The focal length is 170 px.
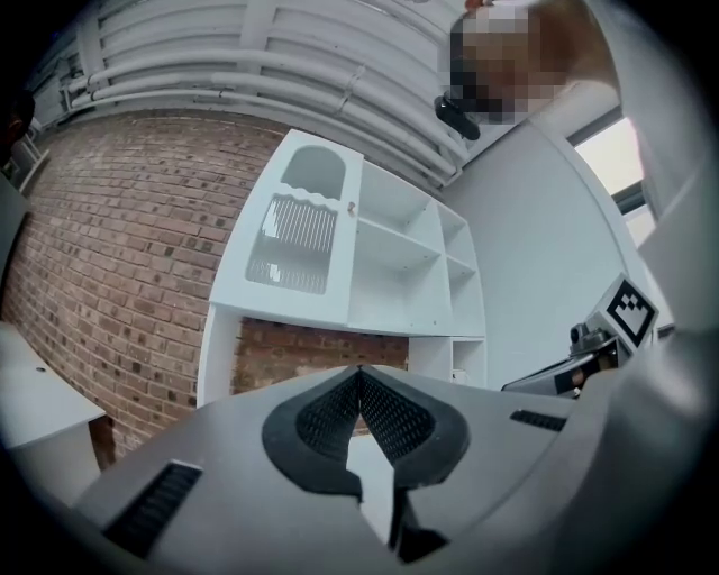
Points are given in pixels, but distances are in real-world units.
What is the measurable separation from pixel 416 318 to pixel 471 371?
0.391 m

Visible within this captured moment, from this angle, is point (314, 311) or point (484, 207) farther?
point (484, 207)

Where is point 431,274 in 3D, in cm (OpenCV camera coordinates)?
(30.8, -3.9, 68.5)

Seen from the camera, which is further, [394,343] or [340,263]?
[394,343]

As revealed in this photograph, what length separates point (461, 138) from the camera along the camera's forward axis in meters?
1.072

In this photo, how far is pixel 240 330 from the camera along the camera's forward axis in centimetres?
53.5

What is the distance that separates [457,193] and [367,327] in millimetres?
1599

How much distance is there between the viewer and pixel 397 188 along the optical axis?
0.722m

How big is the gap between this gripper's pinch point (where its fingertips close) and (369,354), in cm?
68.6

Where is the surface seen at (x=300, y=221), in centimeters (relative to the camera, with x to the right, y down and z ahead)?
(-15.0, -16.0, 40.9)

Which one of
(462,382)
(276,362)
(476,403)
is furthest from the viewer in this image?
(462,382)

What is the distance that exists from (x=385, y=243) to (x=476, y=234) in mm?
993

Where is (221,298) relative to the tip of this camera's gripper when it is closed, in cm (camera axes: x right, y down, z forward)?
(-28.0, -2.5, 17.3)

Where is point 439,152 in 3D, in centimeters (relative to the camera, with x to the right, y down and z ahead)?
(65.5, -107.1, 109.6)

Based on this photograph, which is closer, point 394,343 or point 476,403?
point 476,403

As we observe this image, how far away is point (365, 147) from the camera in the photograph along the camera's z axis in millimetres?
1129

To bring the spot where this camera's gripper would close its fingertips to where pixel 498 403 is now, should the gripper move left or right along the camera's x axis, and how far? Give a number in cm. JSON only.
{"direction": "right", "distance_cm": 4.4}

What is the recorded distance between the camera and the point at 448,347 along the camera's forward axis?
21.69 inches

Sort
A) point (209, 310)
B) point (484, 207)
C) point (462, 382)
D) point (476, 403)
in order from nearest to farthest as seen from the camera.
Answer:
point (476, 403), point (209, 310), point (462, 382), point (484, 207)

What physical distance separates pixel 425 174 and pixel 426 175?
0.062 ft

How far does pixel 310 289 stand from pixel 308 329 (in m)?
0.337

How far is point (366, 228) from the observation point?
0.542 m

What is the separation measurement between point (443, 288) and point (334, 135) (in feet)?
4.320

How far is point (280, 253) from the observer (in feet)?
1.208

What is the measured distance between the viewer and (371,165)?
24.55 inches

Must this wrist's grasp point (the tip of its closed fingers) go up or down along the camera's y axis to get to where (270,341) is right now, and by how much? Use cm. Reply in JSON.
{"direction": "down", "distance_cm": 16.4}

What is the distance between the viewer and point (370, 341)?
2.486 ft
